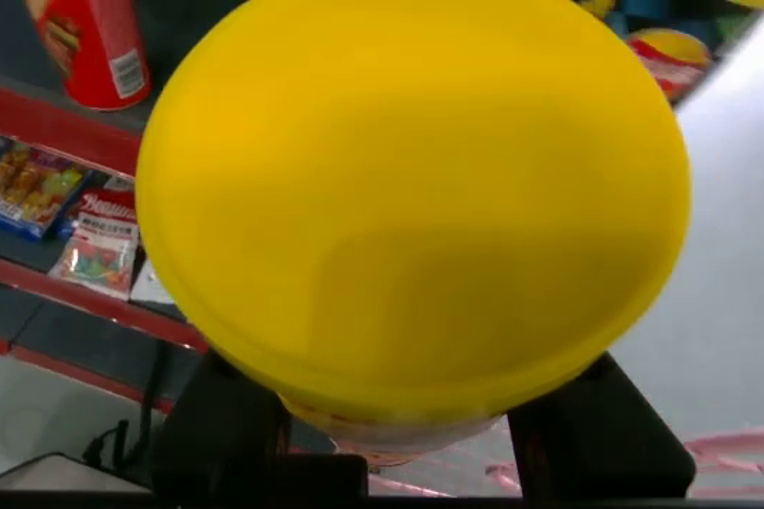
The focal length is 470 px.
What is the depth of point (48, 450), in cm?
102.1
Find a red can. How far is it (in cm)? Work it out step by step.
Location: (89, 33)
Edges: (55, 59), (140, 37)
Span in the image = sqrt((140 - 55)**2 + (59 - 37)**2) = 88 px
True span ~ 5.5 cm
Distance = focal length * true span / span in the image = 470 * 5.5 / 88 = 29.4 cm
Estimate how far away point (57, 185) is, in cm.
75.3
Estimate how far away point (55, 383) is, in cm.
107.7
